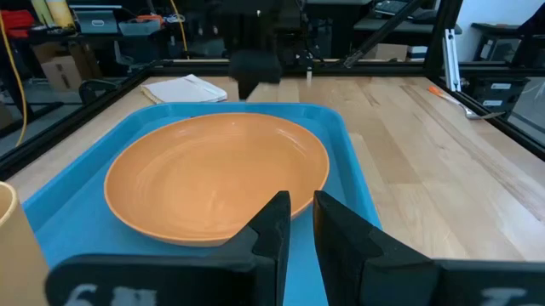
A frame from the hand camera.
Operator: Which of pixel 318,180 and pixel 352,96 is at the greater distance from the camera? Tell me briefly.
Robot: Pixel 352,96 lies farther out.
Operator: Which of pixel 235,184 and pixel 348,235 is at the greater distance from the camera? Tell me briefly.
Robot: Pixel 235,184 lies farther out.
Operator: Which of pixel 326,252 and pixel 37,71 is at the greater distance from the camera? Tell me briefly.
Robot: Pixel 37,71 lies farther out.
Operator: What's the spatial distance between pixel 326,252 and pixel 235,184? Tell me briefly.
Robot: Roughly 26.4 cm.
Operator: What's the spatial distance between pixel 352,96 and pixel 348,235? Tell me briefly.
Robot: Looks like 56.8 cm.
